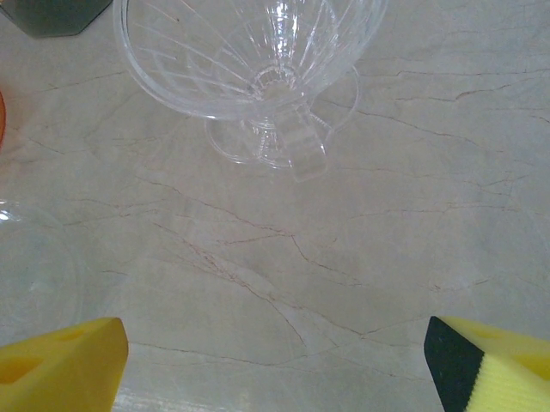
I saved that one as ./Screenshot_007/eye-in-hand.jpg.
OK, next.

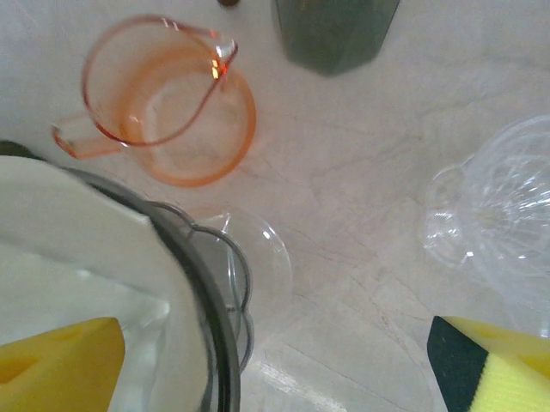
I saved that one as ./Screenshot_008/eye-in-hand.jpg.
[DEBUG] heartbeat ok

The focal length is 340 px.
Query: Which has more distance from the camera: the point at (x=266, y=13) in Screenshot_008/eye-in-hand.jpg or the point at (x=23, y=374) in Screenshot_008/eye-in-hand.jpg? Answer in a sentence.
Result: Of the point at (x=23, y=374) in Screenshot_008/eye-in-hand.jpg and the point at (x=266, y=13) in Screenshot_008/eye-in-hand.jpg, the one sitting further away is the point at (x=266, y=13) in Screenshot_008/eye-in-hand.jpg.
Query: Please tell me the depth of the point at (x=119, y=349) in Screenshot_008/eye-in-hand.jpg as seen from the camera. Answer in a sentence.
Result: The depth at the point at (x=119, y=349) in Screenshot_008/eye-in-hand.jpg is 9 cm.
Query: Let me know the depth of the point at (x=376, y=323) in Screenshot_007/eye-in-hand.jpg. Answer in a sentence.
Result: The estimated depth of the point at (x=376, y=323) in Screenshot_007/eye-in-hand.jpg from the camera is 17 cm.
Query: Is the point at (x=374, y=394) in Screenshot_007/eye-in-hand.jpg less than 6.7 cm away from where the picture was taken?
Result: no
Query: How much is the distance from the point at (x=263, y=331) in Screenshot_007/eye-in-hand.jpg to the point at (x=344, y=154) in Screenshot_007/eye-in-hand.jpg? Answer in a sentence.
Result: The point at (x=344, y=154) in Screenshot_007/eye-in-hand.jpg lies at a distance from the point at (x=263, y=331) in Screenshot_007/eye-in-hand.jpg of about 11 cm.
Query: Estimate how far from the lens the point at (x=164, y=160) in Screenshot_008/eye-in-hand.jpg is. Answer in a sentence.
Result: Judging by eye, the point at (x=164, y=160) in Screenshot_008/eye-in-hand.jpg is 27 cm from the camera.
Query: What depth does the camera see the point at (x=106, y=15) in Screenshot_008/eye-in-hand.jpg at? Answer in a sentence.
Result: Along the camera's viewing axis, the point at (x=106, y=15) in Screenshot_008/eye-in-hand.jpg is 29 cm out.
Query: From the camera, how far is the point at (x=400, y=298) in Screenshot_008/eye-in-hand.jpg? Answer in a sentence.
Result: The camera sees the point at (x=400, y=298) in Screenshot_008/eye-in-hand.jpg at a depth of 25 cm.
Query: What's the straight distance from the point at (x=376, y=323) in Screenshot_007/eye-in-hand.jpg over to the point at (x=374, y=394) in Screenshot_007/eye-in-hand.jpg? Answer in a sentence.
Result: The direct distance between the point at (x=376, y=323) in Screenshot_007/eye-in-hand.jpg and the point at (x=374, y=394) in Screenshot_007/eye-in-hand.jpg works out to 3 cm.
